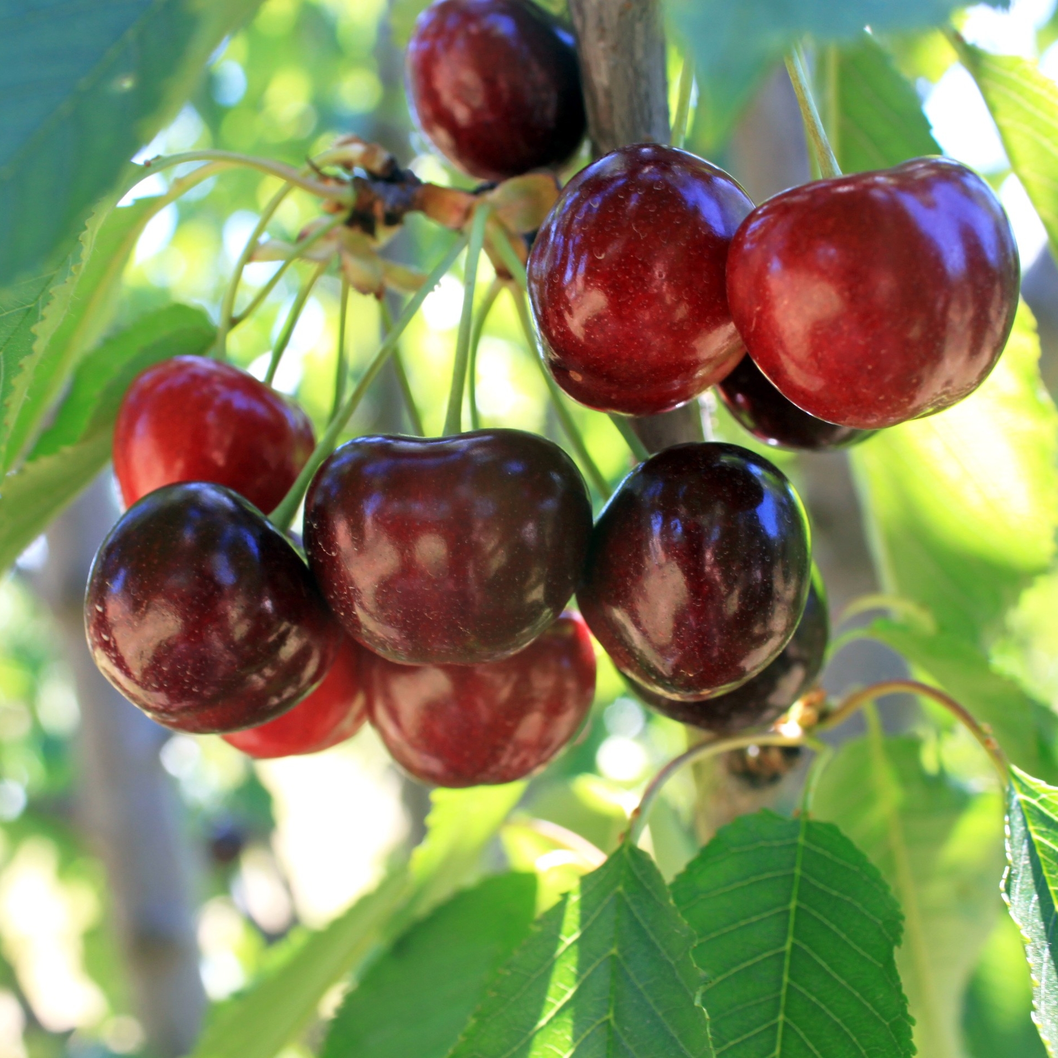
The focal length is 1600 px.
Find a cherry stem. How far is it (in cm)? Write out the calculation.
Position in the image: (361, 389)
Opposite edges: (276, 527), (460, 235)
Size in pixels = √((460 − 276)² + (527 − 235)²) = 345 px
Real size ≈ 3.4 cm
Depth = focal length × real size / size in pixels = 1600 × 3.4 / 345 = 15.8 cm
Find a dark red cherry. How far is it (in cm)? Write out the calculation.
Position in the image: (447, 542)
Opposite edges: (305, 548), (588, 533)
Size in pixels = √((588 − 305)² + (548 − 533)²) = 283 px
Real size ≈ 2.5 cm
Depth = focal length × real size / size in pixels = 1600 × 2.5 / 283 = 14.1 cm
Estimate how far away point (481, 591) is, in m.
0.14
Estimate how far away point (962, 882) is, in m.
0.19
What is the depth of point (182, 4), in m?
0.12
